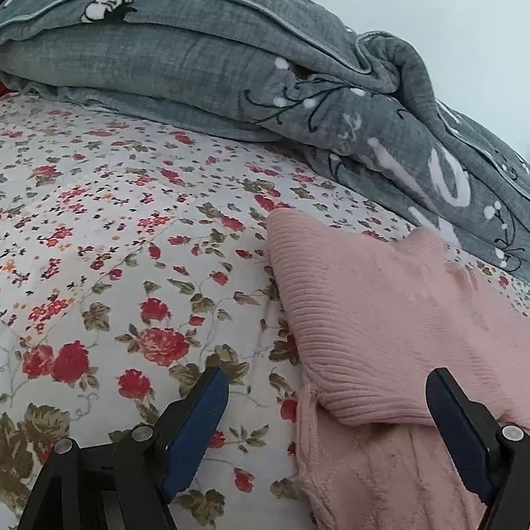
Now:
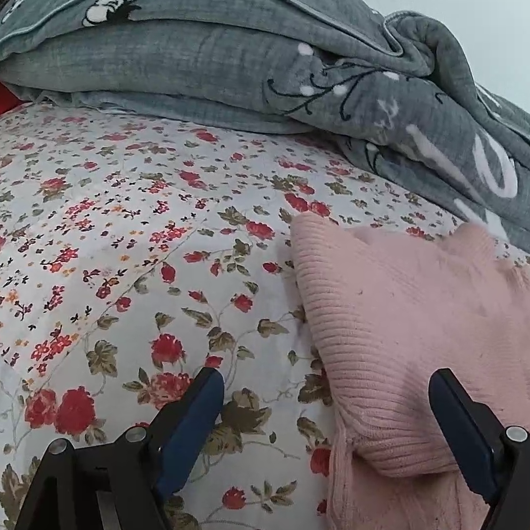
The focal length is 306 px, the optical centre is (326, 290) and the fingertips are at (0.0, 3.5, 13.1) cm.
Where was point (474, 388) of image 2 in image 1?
[430, 366]
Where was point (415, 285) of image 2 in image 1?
[373, 278]
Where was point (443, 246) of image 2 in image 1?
[397, 248]
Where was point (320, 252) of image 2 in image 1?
[295, 242]
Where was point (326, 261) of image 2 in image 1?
[301, 249]
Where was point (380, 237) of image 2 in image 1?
[340, 236]
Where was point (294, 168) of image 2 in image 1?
[262, 173]
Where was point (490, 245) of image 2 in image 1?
[441, 249]
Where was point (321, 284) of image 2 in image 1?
[295, 268]
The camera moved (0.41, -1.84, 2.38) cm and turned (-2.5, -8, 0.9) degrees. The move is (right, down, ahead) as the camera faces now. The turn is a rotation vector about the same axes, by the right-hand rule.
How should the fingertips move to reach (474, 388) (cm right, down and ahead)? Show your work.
Match in image 1: (430, 366)
Lens distortion: too large to triangulate
Estimated depth ≈ 13.3 cm
Right of the camera ≈ 7.3 cm
Down from the camera ≈ 4.8 cm
Offset = (right, down, depth) − fingertips = (7.3, 4.8, 13.3) − (0.0, 3.5, 13.1) = (7.3, 1.3, 0.2) cm
Would closing now pinch that exact spot? no
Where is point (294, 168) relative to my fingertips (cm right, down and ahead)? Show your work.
Match in image 1: (262, 173)
Lens distortion: small
Corrected for the turn = (262, 173) rotated by (2.5, 8, -0.9) degrees = (303, 161)
Disparity in x = 303 − 294 = 9 px, too small to triangulate
Estimated depth ≈ 28.8 cm
Right of the camera ≈ -3.3 cm
Down from the camera ≈ -12.3 cm
Offset = (right, down, depth) − fingertips = (-3.3, -12.3, 28.8) − (0.0, 3.5, 13.1) = (-3.3, -15.8, 15.7) cm
Would closing now pinch that exact spot? no
